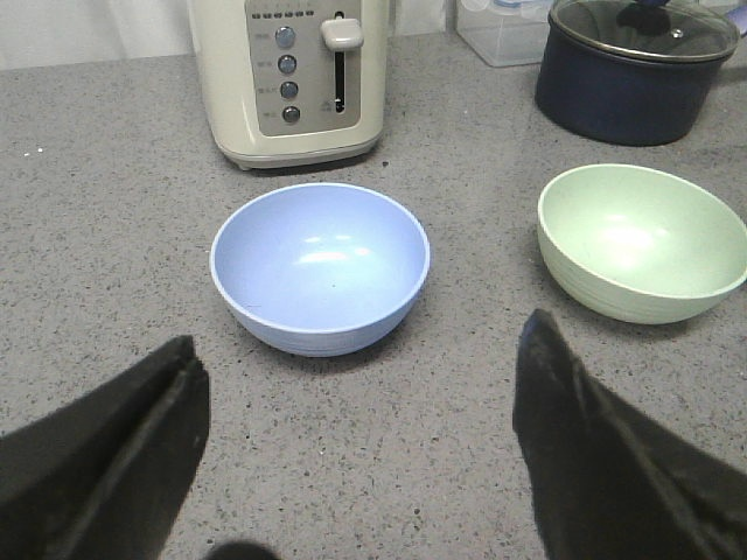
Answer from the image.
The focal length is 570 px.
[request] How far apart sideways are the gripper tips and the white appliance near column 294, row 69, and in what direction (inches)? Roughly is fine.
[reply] left 2
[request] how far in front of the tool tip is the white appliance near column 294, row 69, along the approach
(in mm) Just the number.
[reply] 353
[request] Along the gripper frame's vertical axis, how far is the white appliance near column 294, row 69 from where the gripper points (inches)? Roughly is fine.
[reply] up 2
